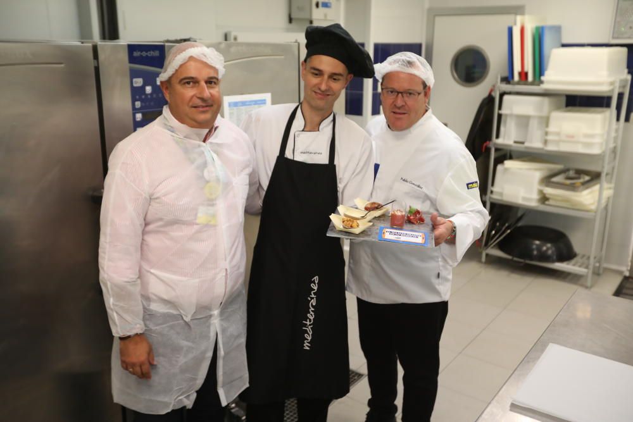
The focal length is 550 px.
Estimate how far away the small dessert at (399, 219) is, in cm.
172.2
